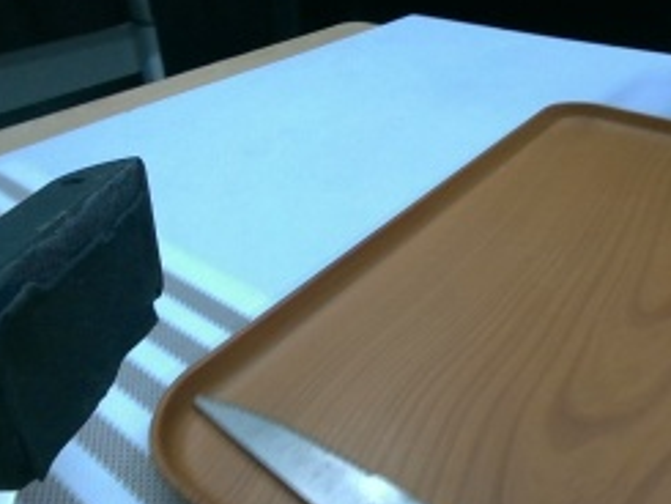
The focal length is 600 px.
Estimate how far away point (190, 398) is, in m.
0.209
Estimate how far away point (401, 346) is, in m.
0.240
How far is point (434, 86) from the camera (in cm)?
53.2
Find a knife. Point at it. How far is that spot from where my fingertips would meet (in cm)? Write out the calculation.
Where the fingertips would meet: pixel (450, 216), depth ≈ 11.2 cm
Knife: pixel (354, 497), depth ≈ 18.1 cm
Forward = object depth − fingertip depth = 18.1 − 11.2 = 6.9 cm
Right of the fingertips ≈ -2.3 cm
Down from the fingertips ≈ 8.7 cm
Total distance = √(forward² + right² + down²) = √(6.9² + (-2.3)² + 8.7²) = 11.3 cm
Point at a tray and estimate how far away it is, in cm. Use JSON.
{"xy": [516, 354], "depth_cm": 23.7}
